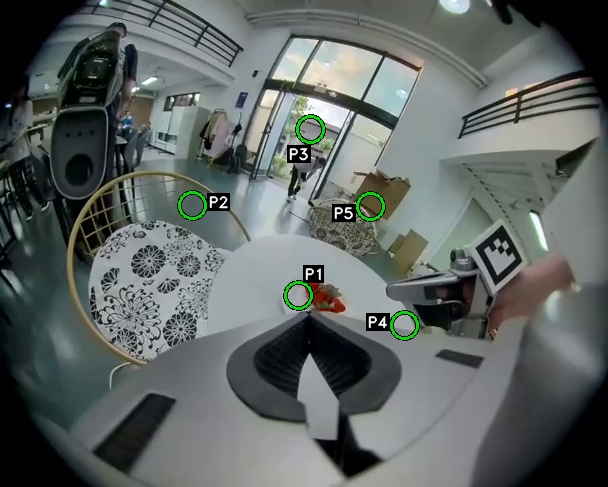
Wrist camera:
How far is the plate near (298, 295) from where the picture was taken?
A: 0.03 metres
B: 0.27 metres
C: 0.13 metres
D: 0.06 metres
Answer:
B
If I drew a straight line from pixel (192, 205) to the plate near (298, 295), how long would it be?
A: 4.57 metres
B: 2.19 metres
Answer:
B
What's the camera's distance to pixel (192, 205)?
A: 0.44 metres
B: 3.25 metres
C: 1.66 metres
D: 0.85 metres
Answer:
C
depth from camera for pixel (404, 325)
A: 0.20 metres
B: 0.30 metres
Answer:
B
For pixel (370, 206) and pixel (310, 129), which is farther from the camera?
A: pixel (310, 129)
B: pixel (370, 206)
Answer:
A
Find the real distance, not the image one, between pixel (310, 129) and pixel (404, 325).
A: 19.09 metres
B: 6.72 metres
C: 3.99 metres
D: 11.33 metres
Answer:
C
